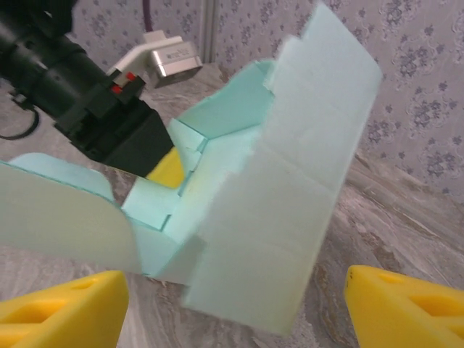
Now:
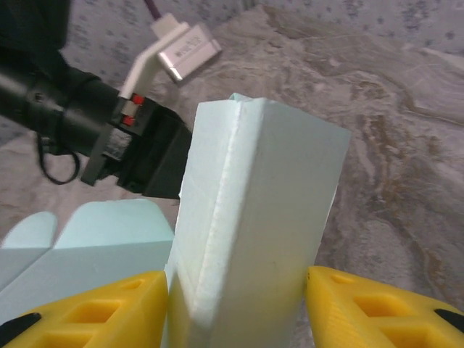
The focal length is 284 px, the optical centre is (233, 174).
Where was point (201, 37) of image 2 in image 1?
[189, 51]
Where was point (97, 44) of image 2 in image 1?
hidden
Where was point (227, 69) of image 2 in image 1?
[179, 101]
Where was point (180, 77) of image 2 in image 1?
[165, 74]
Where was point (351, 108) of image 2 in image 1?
hidden
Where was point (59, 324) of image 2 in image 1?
on the gripper
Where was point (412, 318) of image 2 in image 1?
on the gripper
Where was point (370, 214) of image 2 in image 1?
hidden
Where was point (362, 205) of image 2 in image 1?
hidden
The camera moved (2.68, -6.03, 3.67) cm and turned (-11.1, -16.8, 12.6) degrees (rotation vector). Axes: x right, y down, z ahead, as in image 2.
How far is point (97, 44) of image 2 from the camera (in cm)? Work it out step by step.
Match in image 1: hidden, so can't triangulate
Estimated depth ≈ 59.1 cm
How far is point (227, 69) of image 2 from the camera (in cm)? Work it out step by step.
Match in image 1: (179, 101)
Lens distortion: small
Without the rotation = (179, 101) rotated by (11.1, 16.8, -12.6) degrees = (240, 46)
Parallax in y = 46 - 69 = -23 px
Pixels from centre = 46 - 174 = -128 px
Depth = (focal length · move down - pixels from centre · move ahead) / parallax = (284 · (-6.03) - (-128) · 3.67) / (-23) = (-1712.52 - (-469.76)) / (-23) = -1242.76 / (-23) = 54.0 cm
